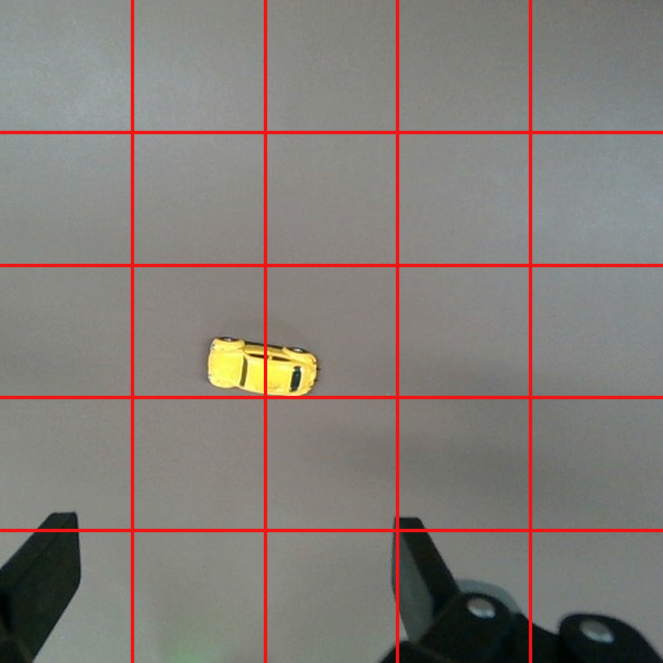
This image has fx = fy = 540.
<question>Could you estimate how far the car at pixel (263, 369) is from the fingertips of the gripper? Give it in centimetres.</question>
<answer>Distance is 34.2 cm.</answer>
